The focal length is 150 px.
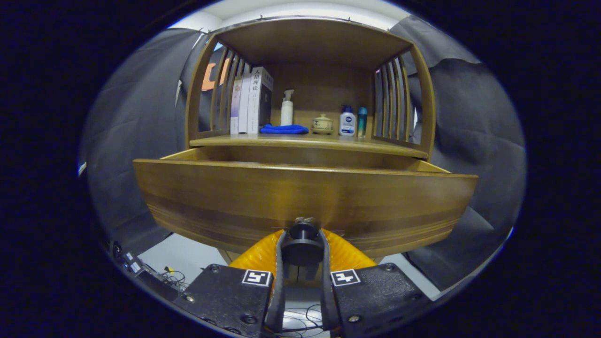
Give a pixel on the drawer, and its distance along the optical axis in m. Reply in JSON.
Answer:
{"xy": [300, 197], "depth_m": 0.137}

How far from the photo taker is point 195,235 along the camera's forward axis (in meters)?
0.15

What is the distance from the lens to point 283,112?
1.669 ft

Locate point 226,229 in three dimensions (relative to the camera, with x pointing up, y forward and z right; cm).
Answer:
(-7.8, 14.8, -9.2)

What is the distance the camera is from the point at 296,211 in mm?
140

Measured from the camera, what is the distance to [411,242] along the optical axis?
15.6cm

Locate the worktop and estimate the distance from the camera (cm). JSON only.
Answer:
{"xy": [307, 141], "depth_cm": 25.3}

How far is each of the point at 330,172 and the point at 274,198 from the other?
0.06 meters

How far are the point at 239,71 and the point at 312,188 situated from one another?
0.54 meters

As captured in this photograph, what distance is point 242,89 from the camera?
1.238 ft

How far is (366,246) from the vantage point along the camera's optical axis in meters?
0.16

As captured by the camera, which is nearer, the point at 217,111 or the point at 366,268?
the point at 366,268

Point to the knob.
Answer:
[303,234]

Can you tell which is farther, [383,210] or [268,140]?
[268,140]

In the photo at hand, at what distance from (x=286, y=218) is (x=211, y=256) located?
399 millimetres

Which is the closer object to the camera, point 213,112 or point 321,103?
point 213,112

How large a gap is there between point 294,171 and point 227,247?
0.491 feet

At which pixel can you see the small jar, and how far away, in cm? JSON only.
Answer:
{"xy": [322, 124], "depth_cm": 48.9}

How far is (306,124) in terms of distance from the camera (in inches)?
22.14

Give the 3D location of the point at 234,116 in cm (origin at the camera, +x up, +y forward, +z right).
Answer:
(20.1, 41.3, -22.5)

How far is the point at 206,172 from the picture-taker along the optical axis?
0.424ft
